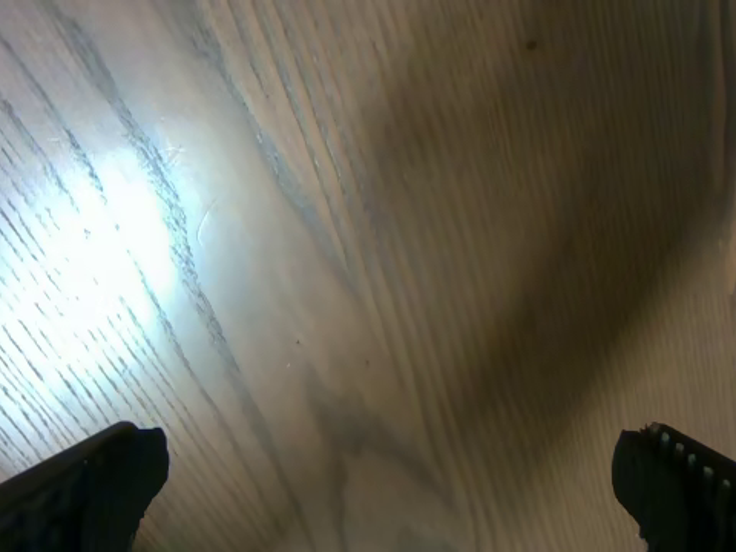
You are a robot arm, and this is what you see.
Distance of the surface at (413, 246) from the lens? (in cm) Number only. 22.8
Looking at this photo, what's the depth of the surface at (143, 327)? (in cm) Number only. 22.9
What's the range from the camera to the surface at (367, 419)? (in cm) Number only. 25.8
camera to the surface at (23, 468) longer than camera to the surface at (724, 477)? yes
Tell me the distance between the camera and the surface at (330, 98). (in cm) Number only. 20.3
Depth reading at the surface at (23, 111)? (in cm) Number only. 19.4
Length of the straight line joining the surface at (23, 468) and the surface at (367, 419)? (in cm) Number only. 16.9
